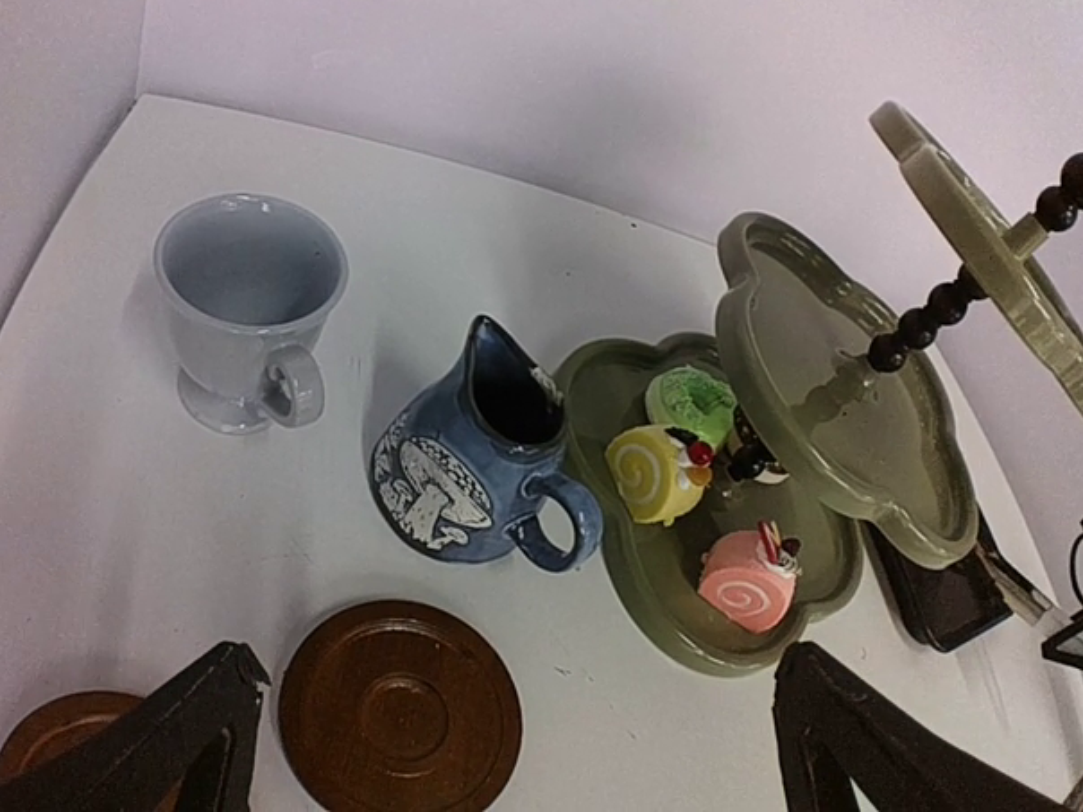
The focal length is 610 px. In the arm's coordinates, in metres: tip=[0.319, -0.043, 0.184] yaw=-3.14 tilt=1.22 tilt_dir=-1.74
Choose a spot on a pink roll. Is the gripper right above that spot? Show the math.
Pink roll: pixel (743, 587)
Going straight down, the gripper lands at: (341, 760)
Gap right in the picture ≈ 0.208 m
Gap up in the picture ≈ 0.104 m
Picture right, in the arm's axes = (cos(yaw), sin(yaw)) = (cos(-3.14), sin(-3.14)) = (-1.000, -0.002)
Picture up, in the arm's axes = (-sin(yaw), cos(yaw)) = (0.002, -1.000)
Move = gap right × picture right + gap up × picture up = 0.208 × (-1.000, -0.002) + 0.104 × (0.002, -1.000) = (-0.208, -0.104) m
New position = tip + move = (0.319, -0.043) + (-0.208, -0.104) = (0.111, -0.147) m
Distance to move = √((-0.208)² + (-0.104)²) = 0.233 m
Lined up (within 0.02 m)? 0.233 ≥ 0.02, so no
